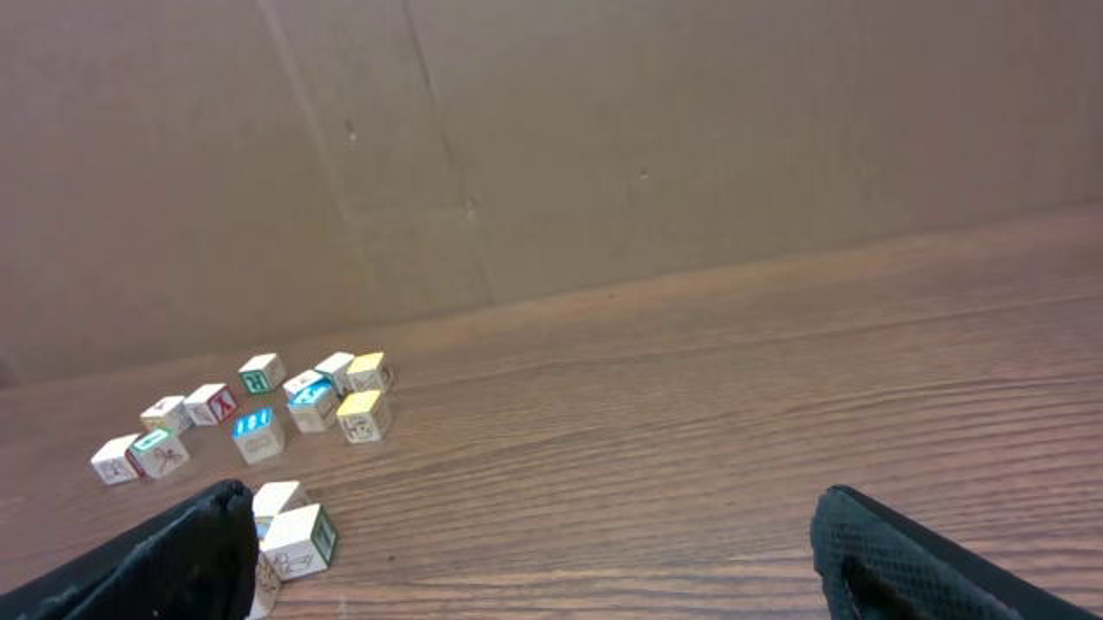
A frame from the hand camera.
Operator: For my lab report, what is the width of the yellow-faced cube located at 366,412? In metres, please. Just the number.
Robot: 0.041
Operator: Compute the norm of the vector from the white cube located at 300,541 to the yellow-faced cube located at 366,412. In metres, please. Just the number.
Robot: 0.130
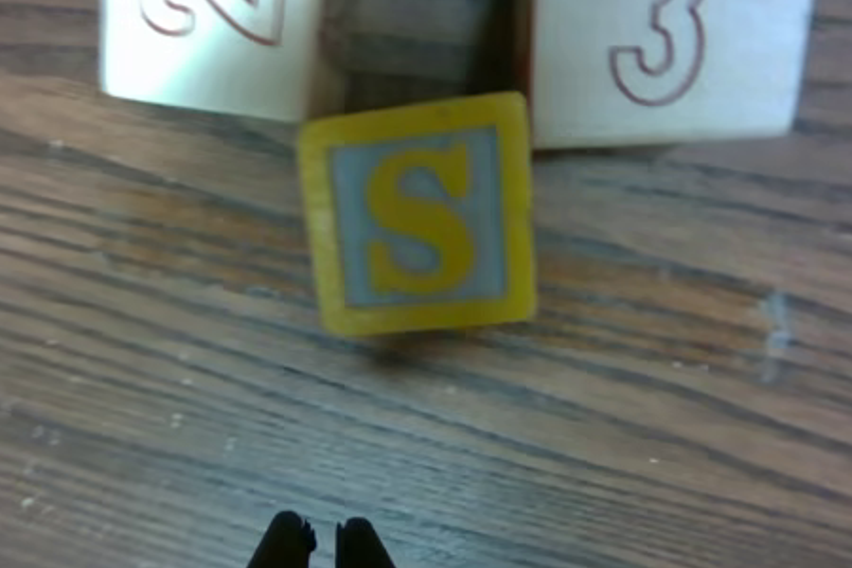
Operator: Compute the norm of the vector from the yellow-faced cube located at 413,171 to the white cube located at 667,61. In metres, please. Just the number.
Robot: 0.033
